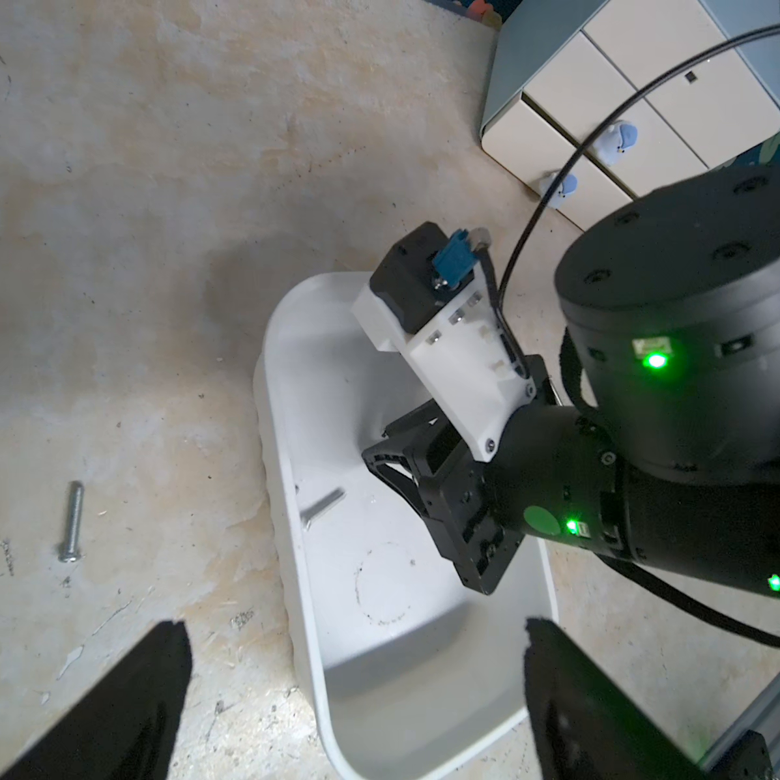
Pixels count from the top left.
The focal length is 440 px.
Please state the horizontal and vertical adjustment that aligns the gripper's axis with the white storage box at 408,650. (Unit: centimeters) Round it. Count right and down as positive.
+2, +18
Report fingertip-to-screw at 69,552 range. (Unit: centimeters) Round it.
18
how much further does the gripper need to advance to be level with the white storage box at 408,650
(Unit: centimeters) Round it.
12
